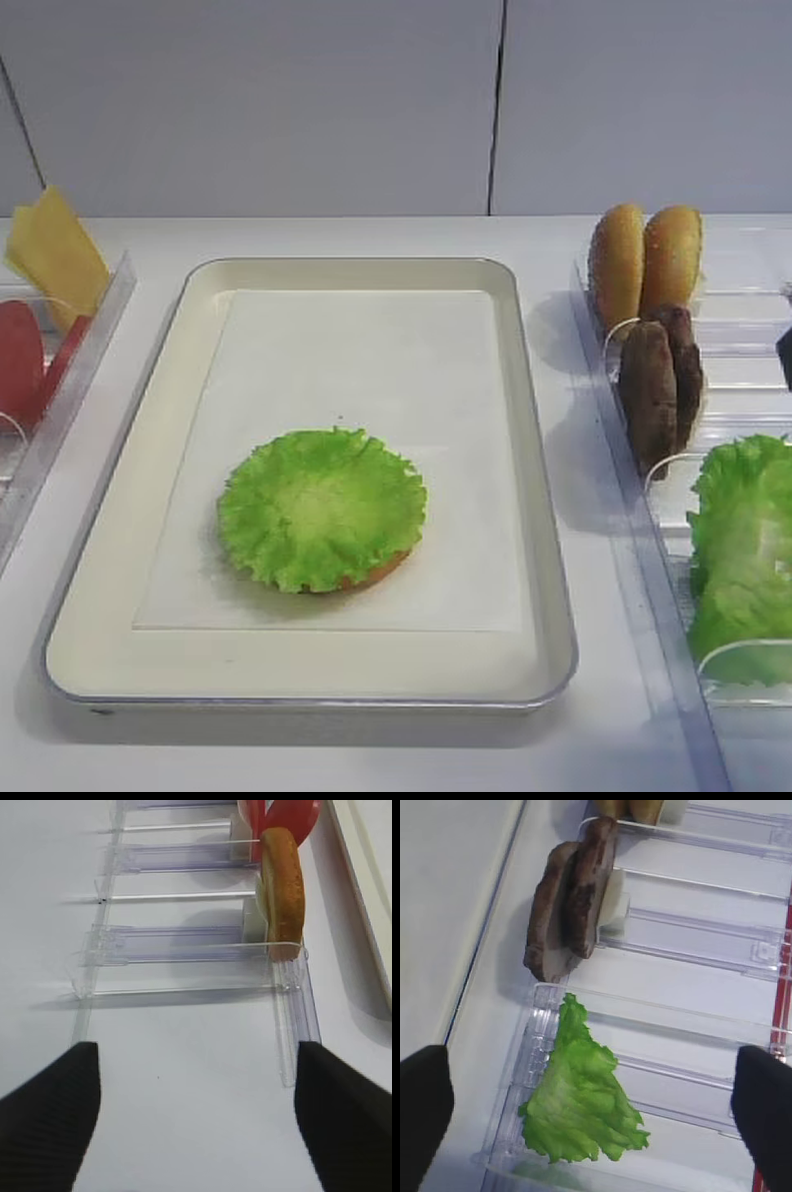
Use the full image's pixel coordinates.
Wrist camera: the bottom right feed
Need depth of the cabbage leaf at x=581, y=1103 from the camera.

21.5 centimeters

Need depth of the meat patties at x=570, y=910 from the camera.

22.5 centimeters

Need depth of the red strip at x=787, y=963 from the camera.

29.7 centimeters

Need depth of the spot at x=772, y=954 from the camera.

29.9 centimeters

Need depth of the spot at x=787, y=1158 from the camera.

9.4 centimeters

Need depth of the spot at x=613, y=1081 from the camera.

19.0 centimeters

